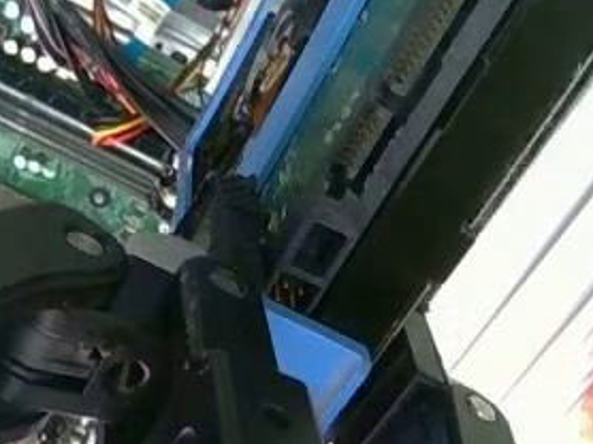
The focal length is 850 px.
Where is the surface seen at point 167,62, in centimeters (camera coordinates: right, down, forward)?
(-6.3, -7.6, 41.6)

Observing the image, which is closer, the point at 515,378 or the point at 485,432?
the point at 485,432

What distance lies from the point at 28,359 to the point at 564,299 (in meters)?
0.44

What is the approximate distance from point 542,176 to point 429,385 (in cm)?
36.5

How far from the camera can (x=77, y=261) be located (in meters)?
0.11

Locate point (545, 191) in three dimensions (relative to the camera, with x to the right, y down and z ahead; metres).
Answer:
(0.135, -0.016, 0.475)

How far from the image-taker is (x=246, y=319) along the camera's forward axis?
0.352ft

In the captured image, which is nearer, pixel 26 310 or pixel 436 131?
pixel 26 310

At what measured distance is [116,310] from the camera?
0.377ft

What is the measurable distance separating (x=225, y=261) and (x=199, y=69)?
269 mm

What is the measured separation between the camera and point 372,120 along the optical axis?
4.87 inches

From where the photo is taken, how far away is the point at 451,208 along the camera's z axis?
126 millimetres

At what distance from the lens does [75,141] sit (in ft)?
1.44

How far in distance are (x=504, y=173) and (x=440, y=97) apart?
0.01 metres

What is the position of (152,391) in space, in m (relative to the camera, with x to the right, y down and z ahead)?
(-0.019, 0.022, 0.108)

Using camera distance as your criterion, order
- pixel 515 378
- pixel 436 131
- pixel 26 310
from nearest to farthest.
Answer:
pixel 26 310 → pixel 436 131 → pixel 515 378

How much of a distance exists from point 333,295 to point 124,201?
13.29 inches

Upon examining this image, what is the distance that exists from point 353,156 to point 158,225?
0.34 meters

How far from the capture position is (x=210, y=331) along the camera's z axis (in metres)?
0.10

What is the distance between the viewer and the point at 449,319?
19.83 inches

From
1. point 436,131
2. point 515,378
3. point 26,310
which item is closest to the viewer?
point 26,310

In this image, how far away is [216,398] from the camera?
0.285 ft
